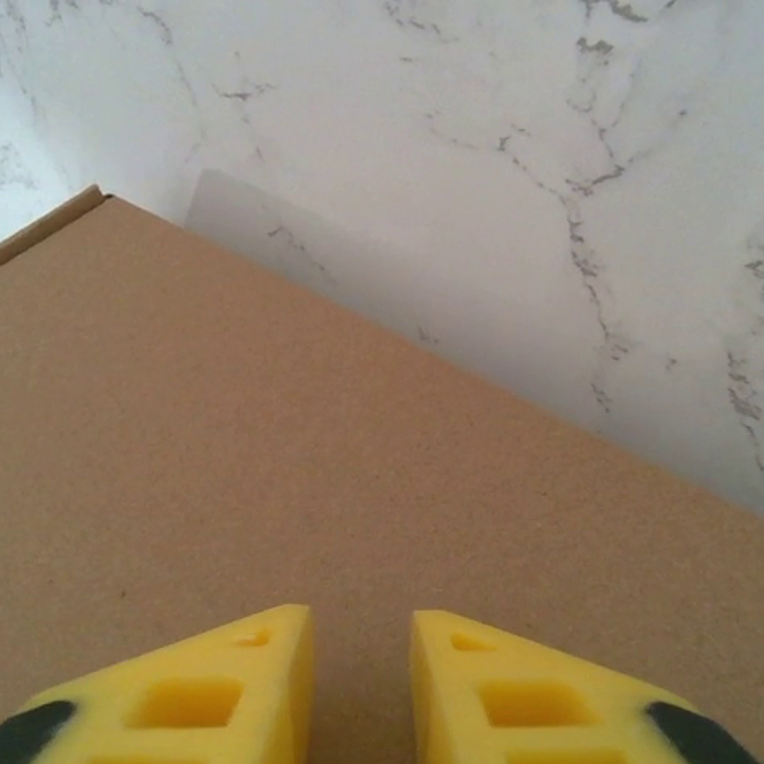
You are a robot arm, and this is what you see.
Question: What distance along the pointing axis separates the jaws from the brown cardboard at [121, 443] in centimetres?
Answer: About 4.8 cm along the axis.

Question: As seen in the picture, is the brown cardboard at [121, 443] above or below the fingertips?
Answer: In the picture, the brown cardboard at [121, 443] is above the fingertips.

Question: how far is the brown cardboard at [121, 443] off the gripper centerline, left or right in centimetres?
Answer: It's 5.2 cm to the left.

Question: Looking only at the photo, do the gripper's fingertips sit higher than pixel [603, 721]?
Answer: Yes.

